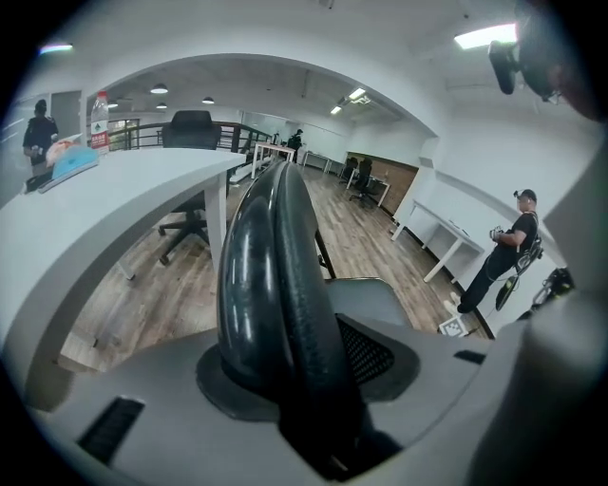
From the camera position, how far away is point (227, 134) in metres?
2.001

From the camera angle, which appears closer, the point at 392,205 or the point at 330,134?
the point at 392,205

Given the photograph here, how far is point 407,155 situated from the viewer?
303.5cm

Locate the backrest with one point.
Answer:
(266, 266)

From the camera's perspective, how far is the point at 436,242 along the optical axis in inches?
87.99

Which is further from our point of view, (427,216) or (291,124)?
(291,124)

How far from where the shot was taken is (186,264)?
0.880 metres

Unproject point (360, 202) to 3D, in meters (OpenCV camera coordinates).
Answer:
(1.531, -1.205, 3.824)

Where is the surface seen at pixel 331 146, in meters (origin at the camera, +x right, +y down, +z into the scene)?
(1.130, -4.522, 5.762)

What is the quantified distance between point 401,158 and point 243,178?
13.662 feet

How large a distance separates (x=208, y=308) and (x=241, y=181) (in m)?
2.559

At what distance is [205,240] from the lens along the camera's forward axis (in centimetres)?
99.5

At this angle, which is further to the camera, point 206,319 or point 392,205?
point 392,205

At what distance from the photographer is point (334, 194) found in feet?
12.027

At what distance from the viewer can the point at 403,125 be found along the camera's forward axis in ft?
10.014

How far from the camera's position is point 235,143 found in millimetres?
2014

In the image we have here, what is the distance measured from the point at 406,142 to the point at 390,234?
9.811ft

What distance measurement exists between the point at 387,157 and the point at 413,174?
1.386 m
